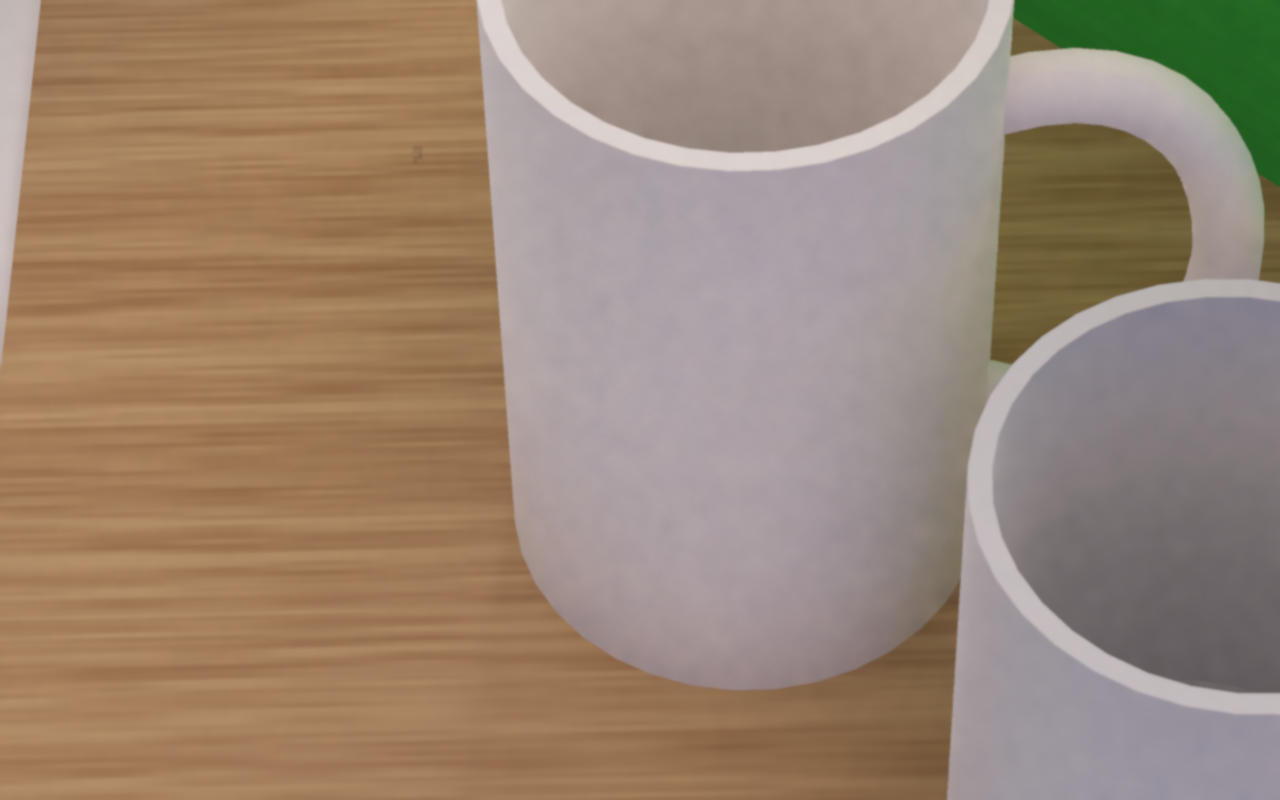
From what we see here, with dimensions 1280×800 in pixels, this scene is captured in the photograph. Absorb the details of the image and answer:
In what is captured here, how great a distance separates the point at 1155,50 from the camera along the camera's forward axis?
26.71 inches

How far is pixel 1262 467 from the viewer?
0.571m

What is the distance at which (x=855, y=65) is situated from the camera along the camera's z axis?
1.987 feet

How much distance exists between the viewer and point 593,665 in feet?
2.036

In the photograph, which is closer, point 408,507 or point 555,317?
point 555,317

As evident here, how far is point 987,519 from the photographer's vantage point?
20.62 inches

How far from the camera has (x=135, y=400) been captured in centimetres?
65.4

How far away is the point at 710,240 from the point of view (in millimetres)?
541

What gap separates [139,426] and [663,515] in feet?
0.335

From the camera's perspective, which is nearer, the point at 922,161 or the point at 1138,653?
the point at 922,161

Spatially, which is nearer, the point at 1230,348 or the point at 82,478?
the point at 1230,348

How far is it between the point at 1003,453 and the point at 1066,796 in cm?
4.4

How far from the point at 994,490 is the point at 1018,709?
0.097ft

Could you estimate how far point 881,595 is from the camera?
60.8 cm

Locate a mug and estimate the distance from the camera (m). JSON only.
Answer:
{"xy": [776, 303], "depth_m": 0.550}

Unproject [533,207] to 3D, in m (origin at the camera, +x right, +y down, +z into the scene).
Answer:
(-0.014, -0.025, 0.556)

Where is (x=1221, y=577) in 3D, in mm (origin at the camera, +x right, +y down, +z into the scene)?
(81, 25, 592)

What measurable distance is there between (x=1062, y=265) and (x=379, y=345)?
108 mm
